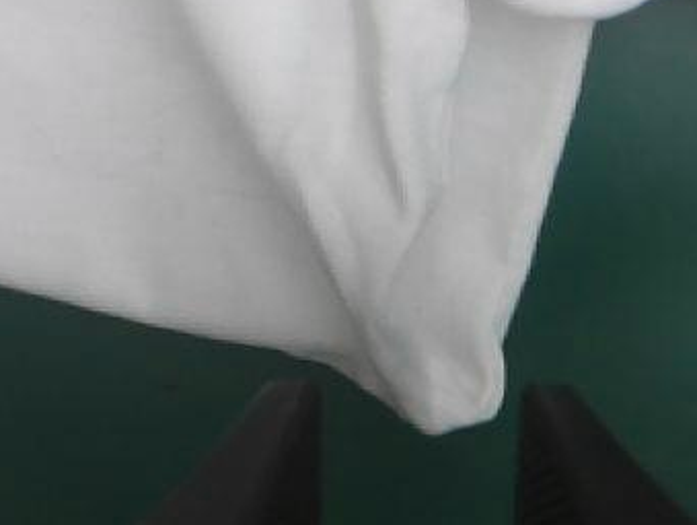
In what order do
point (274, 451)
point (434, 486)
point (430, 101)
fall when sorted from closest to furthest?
1. point (274, 451)
2. point (430, 101)
3. point (434, 486)

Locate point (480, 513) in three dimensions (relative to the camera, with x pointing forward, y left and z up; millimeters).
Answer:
(189, -24, -46)

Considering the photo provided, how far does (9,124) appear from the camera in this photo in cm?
17.2

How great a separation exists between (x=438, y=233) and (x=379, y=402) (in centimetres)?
3.6

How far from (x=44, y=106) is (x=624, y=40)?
0.096 m

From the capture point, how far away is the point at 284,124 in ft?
0.512

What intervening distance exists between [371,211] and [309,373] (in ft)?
0.142

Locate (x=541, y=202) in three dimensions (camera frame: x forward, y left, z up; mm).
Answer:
(168, -32, 10)

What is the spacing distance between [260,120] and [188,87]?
17mm

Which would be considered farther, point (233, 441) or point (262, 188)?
point (262, 188)

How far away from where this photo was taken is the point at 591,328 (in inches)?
6.91

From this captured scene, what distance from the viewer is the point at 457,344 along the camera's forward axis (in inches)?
6.45

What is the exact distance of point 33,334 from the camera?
0.190 meters

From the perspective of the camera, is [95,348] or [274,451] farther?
[95,348]

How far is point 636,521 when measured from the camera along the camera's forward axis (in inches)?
3.46

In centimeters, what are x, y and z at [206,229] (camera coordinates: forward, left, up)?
(17.4, 2.4, 0.6)

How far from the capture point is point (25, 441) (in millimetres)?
196

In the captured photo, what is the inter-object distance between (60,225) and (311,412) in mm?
83

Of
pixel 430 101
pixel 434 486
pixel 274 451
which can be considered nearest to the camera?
pixel 274 451

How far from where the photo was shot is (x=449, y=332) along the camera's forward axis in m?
0.165

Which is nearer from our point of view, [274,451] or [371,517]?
[274,451]

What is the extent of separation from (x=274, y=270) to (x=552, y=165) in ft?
0.165

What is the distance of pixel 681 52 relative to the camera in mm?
160
